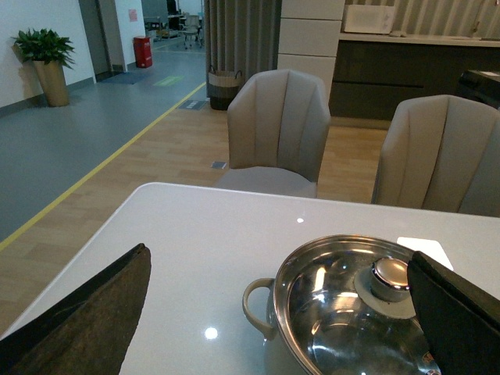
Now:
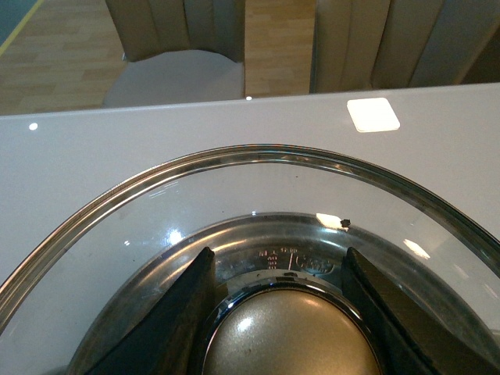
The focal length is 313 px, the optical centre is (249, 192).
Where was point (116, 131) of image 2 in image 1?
[247, 204]
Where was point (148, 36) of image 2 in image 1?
[248, 153]
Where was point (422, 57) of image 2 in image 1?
[464, 199]
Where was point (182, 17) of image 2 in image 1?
[276, 145]
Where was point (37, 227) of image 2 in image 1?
[201, 247]
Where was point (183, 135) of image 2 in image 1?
[291, 214]
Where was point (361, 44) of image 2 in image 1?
[413, 182]
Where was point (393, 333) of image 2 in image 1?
on the gripper
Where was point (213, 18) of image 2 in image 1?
[299, 149]
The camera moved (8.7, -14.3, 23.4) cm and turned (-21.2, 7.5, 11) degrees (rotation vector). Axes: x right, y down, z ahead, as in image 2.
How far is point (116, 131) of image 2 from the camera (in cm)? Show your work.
Same point in image 1: (247, 204)
Lens distortion: small
With the camera's turn undone = (247, 204) rotated by (21.2, -7.5, -11) degrees = (195, 89)
Parallax in x = 195 − 116 = 79 px
Pixels from centre = 195 − 249 = -54 px
Depth = (focal length × move right − pixels from centre × move ahead) / parallax = (313 × 8.7 − (-54) × 23.4) / 79 = (2723.1 − (-1263.6)) / 79 = 3986.7 / 79 = 50.5 cm
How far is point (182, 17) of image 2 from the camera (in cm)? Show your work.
Same point in image 1: (276, 145)
Lens distortion: small
With the camera's turn undone = (276, 145) rotated by (21.2, -7.5, -11) degrees = (213, 13)
Parallax in x = 213 − 182 = 31 px
Pixels from centre = 213 − 249 = -36 px
Depth = (focal length × move right − pixels from centre × move ahead) / parallax = (313 × 8.7 − (-36) × 23.4) / 31 = (2723.1 − (-842.4)) / 31 = 3565.5 / 31 = 115.0 cm
